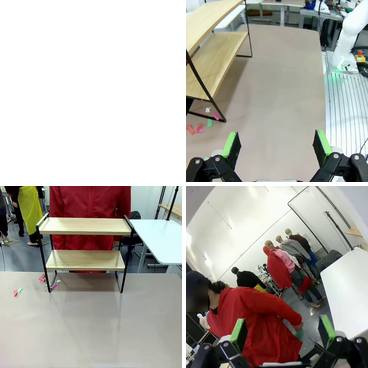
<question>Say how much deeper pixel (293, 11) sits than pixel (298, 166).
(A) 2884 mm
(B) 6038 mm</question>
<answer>(A)</answer>
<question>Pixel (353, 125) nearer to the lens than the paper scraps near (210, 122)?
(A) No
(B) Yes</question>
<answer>(A)</answer>
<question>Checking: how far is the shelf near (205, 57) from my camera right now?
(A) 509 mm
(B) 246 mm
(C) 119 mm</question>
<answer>(A)</answer>
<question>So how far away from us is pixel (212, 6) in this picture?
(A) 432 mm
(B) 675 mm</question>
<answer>(A)</answer>
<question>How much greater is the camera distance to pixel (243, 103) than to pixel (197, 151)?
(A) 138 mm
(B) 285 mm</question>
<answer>(A)</answer>
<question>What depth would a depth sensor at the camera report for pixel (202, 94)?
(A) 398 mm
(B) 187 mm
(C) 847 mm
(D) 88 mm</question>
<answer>(A)</answer>
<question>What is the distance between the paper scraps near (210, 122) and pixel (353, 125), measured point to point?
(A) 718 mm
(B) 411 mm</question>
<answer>(A)</answer>
